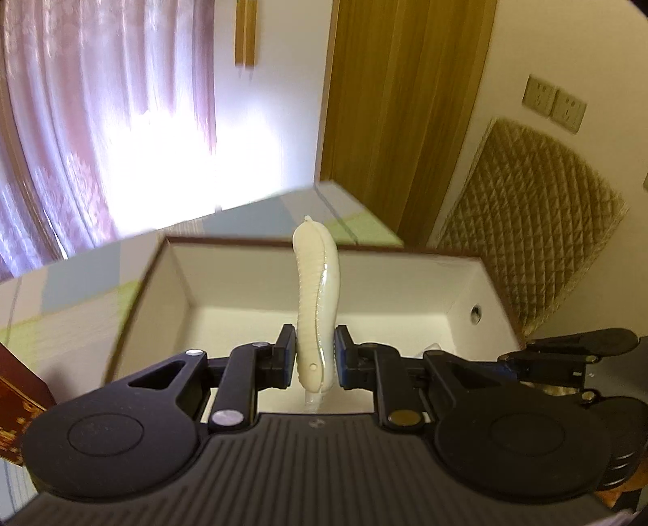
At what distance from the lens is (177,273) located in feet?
0.999

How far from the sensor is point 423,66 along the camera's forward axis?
0.513 metres

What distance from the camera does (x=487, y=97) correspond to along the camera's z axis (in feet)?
2.101

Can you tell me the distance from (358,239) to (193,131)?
1.012 m

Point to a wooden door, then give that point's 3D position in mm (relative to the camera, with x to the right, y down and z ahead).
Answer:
(405,101), at (187, -330, 557)

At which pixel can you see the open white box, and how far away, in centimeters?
(243,283), 31.7 centimeters

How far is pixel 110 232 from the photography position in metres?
1.196

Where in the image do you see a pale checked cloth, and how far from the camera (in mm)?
[73, 300], 327 mm

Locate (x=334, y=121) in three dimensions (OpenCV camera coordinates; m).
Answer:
(0.032, -0.249, 0.509)

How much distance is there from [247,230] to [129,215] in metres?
1.091

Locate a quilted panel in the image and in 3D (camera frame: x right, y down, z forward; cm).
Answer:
(539, 227), at (53.7, -7.5, 58.3)

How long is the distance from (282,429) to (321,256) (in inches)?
4.39

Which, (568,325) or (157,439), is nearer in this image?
(157,439)

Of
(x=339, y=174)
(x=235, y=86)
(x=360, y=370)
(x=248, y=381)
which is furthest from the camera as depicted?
(x=235, y=86)

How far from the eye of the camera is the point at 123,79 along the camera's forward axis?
818mm

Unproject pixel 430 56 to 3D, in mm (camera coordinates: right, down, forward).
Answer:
(241, -430, 503)

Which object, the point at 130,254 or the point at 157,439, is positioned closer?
the point at 157,439

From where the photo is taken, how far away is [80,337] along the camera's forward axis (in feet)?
0.956

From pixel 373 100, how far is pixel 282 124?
229 mm

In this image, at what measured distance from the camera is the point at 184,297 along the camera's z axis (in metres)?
0.328

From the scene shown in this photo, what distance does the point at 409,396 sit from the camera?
68 millimetres
